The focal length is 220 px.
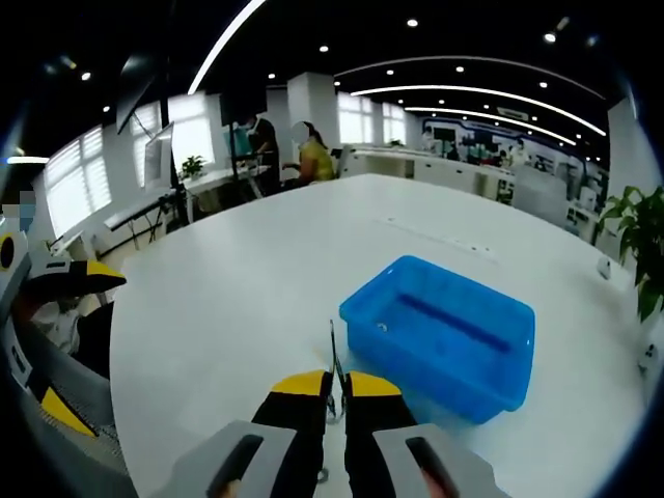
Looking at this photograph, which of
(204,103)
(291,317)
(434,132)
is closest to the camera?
(291,317)

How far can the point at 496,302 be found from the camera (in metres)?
0.180

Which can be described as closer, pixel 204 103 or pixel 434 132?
pixel 204 103

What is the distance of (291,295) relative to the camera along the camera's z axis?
0.913 ft

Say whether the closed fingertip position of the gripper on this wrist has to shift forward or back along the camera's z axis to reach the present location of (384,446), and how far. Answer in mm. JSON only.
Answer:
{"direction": "back", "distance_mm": 81}

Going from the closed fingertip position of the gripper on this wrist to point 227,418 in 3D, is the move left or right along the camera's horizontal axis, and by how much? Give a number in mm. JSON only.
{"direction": "left", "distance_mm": 95}

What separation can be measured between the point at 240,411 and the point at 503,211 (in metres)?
0.873

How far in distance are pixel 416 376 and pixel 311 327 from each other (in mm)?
122

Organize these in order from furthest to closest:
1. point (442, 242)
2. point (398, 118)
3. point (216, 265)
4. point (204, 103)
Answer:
point (398, 118) > point (204, 103) > point (442, 242) > point (216, 265)

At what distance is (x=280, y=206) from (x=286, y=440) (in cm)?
63.1

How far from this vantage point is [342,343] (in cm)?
21.1

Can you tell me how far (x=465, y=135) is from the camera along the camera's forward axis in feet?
12.376

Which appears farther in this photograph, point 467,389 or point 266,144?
point 266,144

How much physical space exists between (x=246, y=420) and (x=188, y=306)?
19.6 centimetres

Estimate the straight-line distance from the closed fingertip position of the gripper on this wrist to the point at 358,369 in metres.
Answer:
0.069

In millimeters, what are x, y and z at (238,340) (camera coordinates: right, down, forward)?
(-106, 83, 213)

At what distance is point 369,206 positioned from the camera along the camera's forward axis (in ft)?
1.913

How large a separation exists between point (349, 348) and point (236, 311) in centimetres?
14.9

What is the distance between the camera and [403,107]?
15.401ft

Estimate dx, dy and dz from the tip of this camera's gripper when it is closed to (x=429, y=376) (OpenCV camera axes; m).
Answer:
(0.068, 0.023, 0.015)

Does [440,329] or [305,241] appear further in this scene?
[305,241]

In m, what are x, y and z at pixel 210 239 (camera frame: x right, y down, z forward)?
(-0.295, -0.061, 0.458)

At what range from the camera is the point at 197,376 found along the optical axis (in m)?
0.169

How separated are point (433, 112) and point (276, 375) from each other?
6.576 metres

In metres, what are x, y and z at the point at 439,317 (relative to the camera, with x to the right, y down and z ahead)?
(0.118, 0.060, 0.224)

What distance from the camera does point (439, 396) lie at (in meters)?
0.141

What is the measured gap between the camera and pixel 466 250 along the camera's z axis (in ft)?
1.184
